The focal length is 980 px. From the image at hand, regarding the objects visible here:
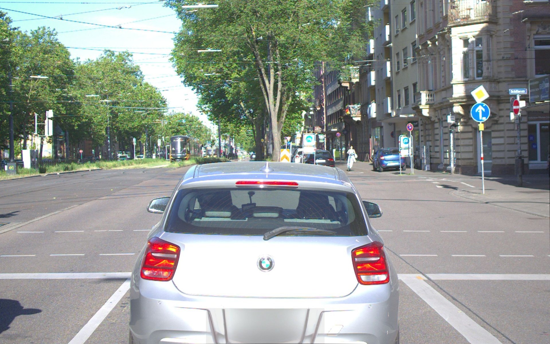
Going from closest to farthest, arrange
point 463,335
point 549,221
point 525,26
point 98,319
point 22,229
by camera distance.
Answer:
point 463,335
point 98,319
point 22,229
point 549,221
point 525,26

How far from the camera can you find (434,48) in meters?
60.6

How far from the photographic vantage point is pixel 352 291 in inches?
233

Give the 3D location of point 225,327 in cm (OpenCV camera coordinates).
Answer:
(-27, 90, 559)

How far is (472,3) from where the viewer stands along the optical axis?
5107 cm

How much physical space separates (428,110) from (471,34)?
1098 cm

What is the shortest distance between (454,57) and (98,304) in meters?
47.4

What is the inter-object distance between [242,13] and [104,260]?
55.6 m

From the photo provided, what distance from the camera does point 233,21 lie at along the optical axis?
2764 inches

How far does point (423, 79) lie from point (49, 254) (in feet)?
178

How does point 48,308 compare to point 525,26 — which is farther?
point 525,26

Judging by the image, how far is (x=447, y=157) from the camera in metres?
58.3

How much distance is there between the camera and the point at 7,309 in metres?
9.32

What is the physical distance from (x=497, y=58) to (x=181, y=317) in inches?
1790

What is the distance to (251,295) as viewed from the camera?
6.31 meters

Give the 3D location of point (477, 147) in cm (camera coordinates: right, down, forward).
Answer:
(1069, -109, 5130)

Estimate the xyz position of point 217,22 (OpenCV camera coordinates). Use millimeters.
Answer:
(-3682, -9609, 64930)

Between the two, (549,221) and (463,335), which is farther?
(549,221)

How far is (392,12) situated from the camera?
79.4 m

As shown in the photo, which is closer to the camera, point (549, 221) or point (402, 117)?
point (549, 221)

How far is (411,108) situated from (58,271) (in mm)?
61438

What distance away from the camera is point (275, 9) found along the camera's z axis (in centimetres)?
6193

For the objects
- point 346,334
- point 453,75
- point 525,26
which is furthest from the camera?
point 453,75
